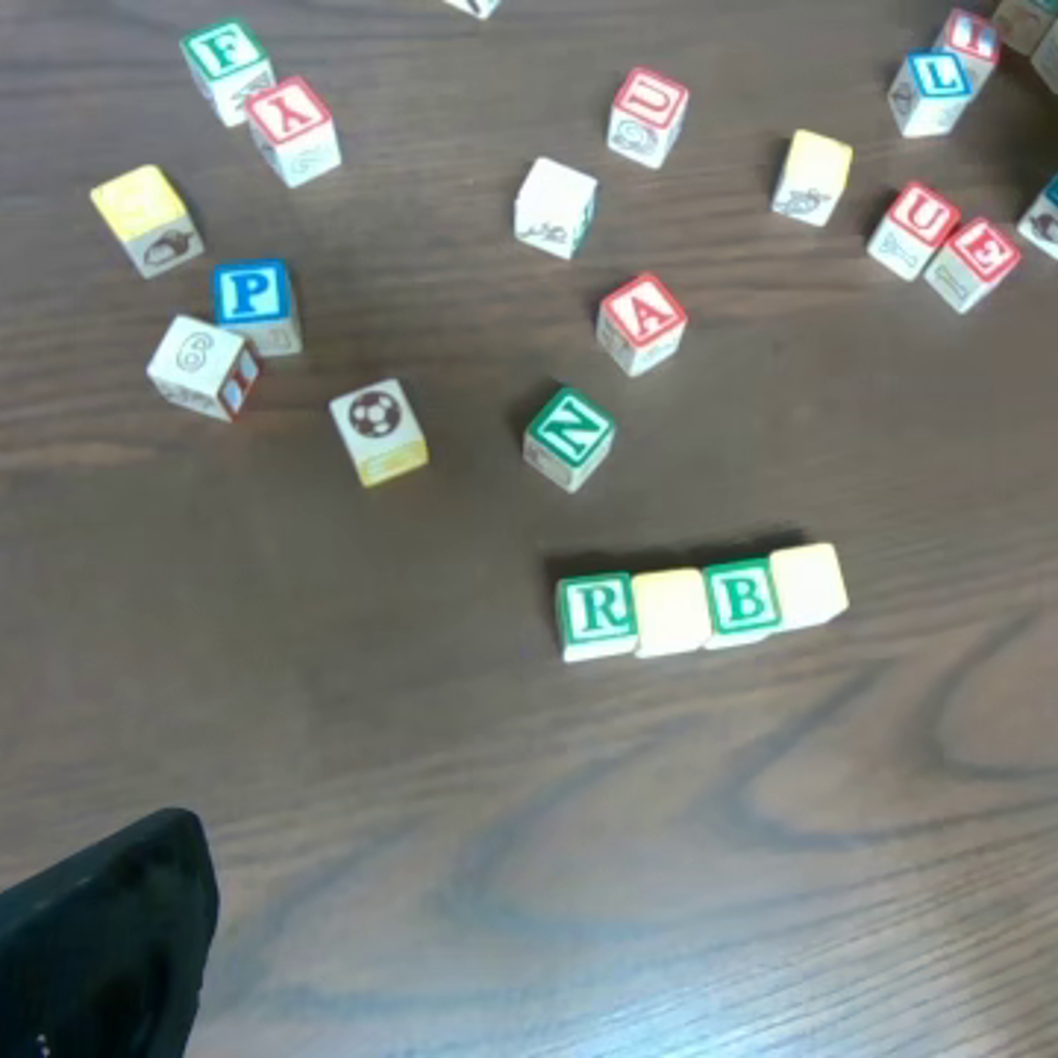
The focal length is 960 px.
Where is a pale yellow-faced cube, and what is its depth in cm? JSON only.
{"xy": [671, 592], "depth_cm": 39.8}
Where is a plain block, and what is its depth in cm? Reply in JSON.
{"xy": [377, 424], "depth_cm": 40.0}
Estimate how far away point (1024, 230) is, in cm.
52.3
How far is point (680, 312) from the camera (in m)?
0.440
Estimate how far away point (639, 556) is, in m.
0.433
